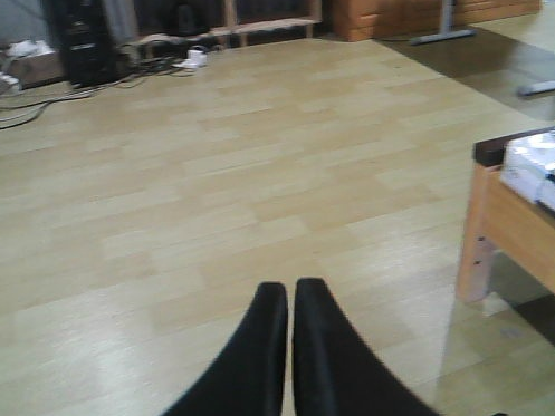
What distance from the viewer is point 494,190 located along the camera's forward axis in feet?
3.883

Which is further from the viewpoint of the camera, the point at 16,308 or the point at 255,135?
the point at 255,135

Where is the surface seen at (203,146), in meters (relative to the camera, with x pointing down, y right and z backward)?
(-0.255, -0.306, -2.290)

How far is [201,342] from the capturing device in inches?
53.38

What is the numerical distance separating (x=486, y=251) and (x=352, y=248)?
16.63 inches

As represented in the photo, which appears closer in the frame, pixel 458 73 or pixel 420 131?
pixel 420 131

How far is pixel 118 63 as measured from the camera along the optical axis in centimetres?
306.0

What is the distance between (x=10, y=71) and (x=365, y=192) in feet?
6.882

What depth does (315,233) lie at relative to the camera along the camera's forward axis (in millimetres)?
1715

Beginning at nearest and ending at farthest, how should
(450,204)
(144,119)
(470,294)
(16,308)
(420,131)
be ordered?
(470,294), (16,308), (450,204), (420,131), (144,119)

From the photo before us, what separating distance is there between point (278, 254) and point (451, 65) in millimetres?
1937

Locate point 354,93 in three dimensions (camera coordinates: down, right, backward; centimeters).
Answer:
(-57.7, 38.7, -273.4)

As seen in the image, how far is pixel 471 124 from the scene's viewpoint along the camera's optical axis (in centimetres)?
235.0

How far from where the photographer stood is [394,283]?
149.9 centimetres

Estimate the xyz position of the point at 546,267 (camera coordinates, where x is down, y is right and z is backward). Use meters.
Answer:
(0.118, 0.538, -1.104)

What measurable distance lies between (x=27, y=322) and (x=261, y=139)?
118.8 centimetres

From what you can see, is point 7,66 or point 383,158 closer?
point 383,158

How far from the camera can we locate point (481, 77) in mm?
2829

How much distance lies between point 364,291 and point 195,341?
17.98 inches

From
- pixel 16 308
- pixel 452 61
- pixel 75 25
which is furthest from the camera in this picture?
pixel 452 61

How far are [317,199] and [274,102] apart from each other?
946mm

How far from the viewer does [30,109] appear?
273.8 centimetres

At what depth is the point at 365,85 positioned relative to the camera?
2823mm
